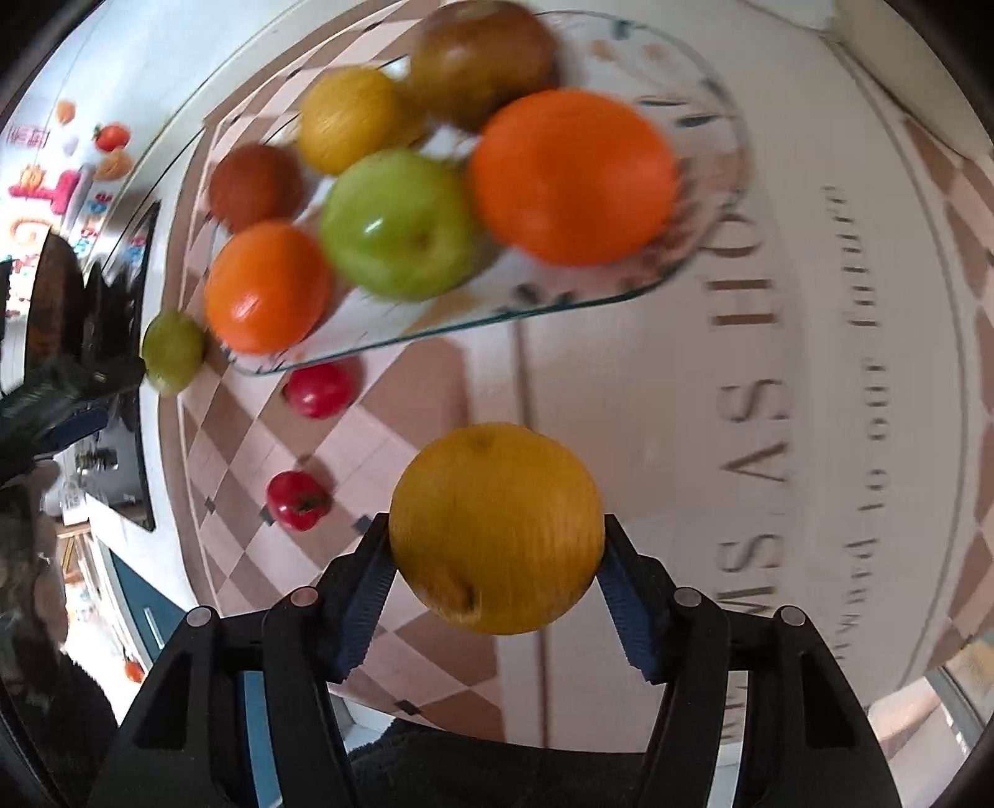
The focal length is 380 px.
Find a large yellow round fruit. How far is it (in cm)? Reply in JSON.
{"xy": [497, 529], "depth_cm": 8.1}
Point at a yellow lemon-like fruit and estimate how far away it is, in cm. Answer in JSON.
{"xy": [354, 119], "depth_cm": 10.7}
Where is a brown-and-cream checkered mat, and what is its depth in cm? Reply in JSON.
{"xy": [385, 460], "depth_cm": 17.0}
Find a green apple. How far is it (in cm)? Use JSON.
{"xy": [397, 224], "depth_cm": 9.8}
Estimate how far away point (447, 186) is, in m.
0.098
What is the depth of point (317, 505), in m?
0.173
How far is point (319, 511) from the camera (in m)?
0.174
